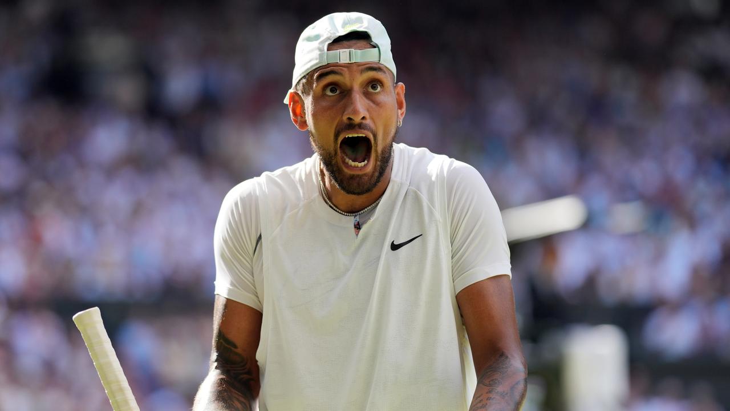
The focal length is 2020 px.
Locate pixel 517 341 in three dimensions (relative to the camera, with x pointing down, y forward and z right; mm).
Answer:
(375, 5566, 420)

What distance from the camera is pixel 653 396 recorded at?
2181cm

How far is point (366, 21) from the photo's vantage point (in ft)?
19.2

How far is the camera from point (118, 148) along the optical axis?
87.6 feet

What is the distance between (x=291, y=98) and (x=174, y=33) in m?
25.3

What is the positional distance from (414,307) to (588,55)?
2795cm

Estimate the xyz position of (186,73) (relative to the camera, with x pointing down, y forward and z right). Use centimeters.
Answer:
(-195, 2991, -265)

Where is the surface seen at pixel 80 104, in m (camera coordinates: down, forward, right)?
(-1.42, 28.27, -3.98)

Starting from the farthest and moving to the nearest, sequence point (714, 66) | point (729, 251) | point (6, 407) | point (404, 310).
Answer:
point (714, 66) > point (729, 251) > point (6, 407) > point (404, 310)

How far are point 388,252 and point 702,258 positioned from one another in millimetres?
19264

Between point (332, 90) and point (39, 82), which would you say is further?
point (39, 82)

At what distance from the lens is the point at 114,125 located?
27.4m

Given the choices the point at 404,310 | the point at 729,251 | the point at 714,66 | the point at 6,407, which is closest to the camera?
the point at 404,310

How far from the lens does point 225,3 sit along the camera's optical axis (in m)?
32.9

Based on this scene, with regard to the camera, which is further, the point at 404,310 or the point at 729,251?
the point at 729,251

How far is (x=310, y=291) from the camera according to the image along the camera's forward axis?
5777 millimetres

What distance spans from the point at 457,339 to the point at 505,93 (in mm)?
26385

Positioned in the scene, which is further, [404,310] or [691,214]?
[691,214]

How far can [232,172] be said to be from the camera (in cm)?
2719

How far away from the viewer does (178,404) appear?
21.6 meters

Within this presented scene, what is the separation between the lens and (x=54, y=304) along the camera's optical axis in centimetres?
2162

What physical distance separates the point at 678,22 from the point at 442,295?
29071 millimetres

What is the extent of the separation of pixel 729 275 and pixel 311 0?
1218cm
